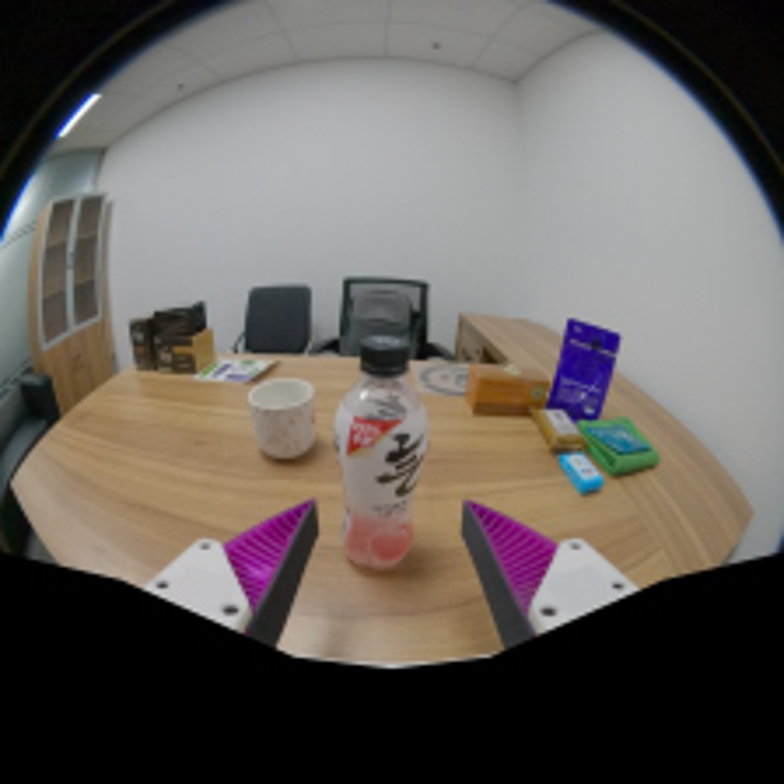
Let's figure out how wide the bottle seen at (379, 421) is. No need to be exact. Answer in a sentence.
Side to side, the width of the bottle seen at (379, 421) is about 6cm.
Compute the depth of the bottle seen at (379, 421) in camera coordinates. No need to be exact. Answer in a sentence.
The camera sees the bottle seen at (379, 421) at a depth of 18cm.
